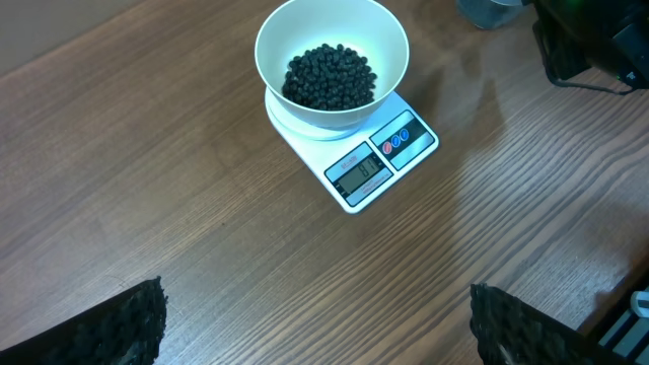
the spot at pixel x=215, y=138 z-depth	43.2 centimeters
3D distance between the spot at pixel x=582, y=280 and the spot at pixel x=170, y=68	59.3 centimeters
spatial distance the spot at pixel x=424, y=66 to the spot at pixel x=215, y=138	30.7 centimeters
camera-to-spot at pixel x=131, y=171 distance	41.9 centimeters
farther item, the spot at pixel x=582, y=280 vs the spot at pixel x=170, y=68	The spot at pixel x=170, y=68
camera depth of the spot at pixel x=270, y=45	37.6 centimeters
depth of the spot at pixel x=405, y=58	34.6 centimeters
